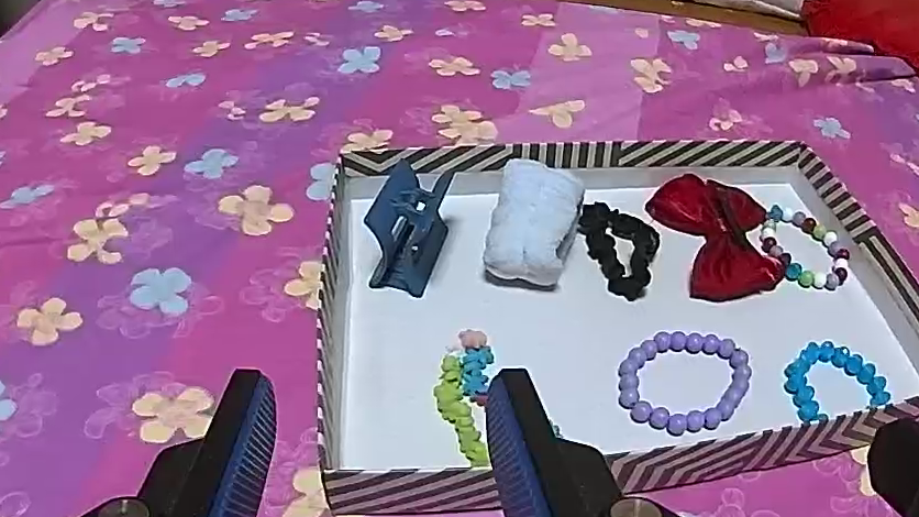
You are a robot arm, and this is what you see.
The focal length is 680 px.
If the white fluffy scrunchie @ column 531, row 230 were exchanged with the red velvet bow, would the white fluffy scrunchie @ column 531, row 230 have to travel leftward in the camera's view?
no

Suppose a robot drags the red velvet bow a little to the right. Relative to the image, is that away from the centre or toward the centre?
away from the centre

